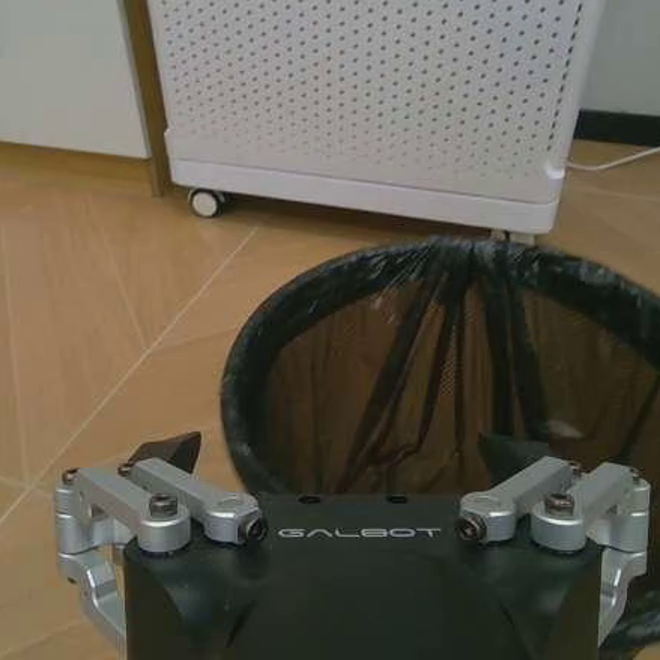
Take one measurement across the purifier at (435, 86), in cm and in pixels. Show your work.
True size ≈ 54.5 cm
Opposite edges: (163, 86), (584, 86)
Size in pixels = 584 - 163 = 421 px
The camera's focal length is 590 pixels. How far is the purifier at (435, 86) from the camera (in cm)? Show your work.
Distance = focal length * true size / size in pixels = 590 * 54.5 / 421 = 76.4 cm
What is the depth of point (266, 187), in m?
0.866
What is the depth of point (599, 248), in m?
0.851
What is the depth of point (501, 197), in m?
0.756
